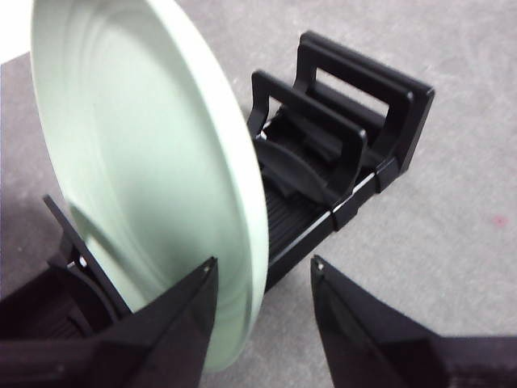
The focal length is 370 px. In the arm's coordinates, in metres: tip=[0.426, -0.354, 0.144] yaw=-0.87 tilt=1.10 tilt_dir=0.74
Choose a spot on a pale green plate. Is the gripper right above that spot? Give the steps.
Pale green plate: at (148, 139)
Spot straight below the gripper: (264, 268)
Offset right in the picture ≈ -0.046 m
Offset up in the picture ≈ 0.051 m
Picture right, in the arm's axes = (cos(yaw), sin(yaw)) = (cos(-0.87), sin(-0.87)) = (0.645, -0.764)
Picture up, in the arm's axes = (-sin(yaw), cos(yaw)) = (0.764, 0.645)
Move = offset right × picture right + offset up × picture up = -0.046 × (0.645, -0.764) + 0.051 × (0.764, 0.645) = (0.009, 0.068) m
Target = tip + move = (0.426, -0.354) + (0.009, 0.068) = (0.435, -0.286) m
Length of the move = √(0.009² + 0.068²) = 0.069 m
Lined up (within 0.02 m)? 0.069 ≥ 0.02, so no
